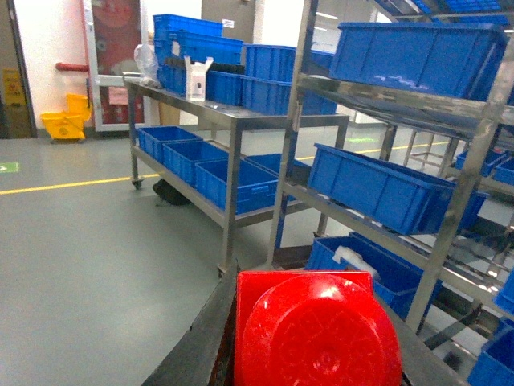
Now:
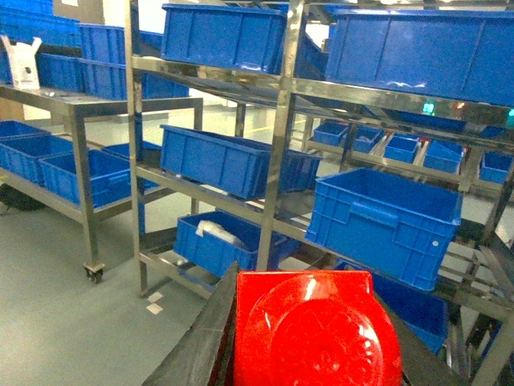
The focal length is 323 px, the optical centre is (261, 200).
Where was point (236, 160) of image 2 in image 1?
[399, 190]
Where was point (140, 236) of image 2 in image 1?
[275, 249]
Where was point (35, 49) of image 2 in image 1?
[207, 67]
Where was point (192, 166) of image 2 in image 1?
[343, 190]
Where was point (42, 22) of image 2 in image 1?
[214, 44]
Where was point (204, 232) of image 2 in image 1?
[341, 259]
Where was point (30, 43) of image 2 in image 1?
[204, 62]
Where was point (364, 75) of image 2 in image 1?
out of view
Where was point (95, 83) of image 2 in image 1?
[251, 98]
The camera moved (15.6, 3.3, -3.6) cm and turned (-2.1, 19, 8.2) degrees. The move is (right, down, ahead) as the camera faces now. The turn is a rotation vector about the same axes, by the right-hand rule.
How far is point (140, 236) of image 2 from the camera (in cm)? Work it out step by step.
In image 1: (275, 249)
Lens distortion: small
Without the rotation = (275, 249) rotated by (2.1, -19, -8.2) degrees = (172, 244)
Parallax in x = 172 − 140 = 32 px
Pixels from centre = 172 − 261 = -89 px
Depth = (focal length × move right − pixels from centre × move ahead) ÷ parallax = (323 × 15.6 − (-89) × (-3.6)) ÷ 32 = (5038.8 − 320.4) ÷ 32 = 4718.4 ÷ 32 = 147.4 cm
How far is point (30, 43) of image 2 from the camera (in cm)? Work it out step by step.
In image 1: (204, 62)
Lens distortion: small
Without the rotation = (204, 62) rotated by (2.1, -19, -8.2) degrees = (55, 47)
Parallax in x = 55 − 30 = 25 px
Pixels from centre = 55 − 261 = -206 px
Depth = (focal length × move right − pixels from centre × move ahead) ÷ parallax = (323 × 15.6 − (-206) × (-3.6)) ÷ 25 = (5038.8 − 741.6) ÷ 25 = 4297.2 ÷ 25 = 171.9 cm
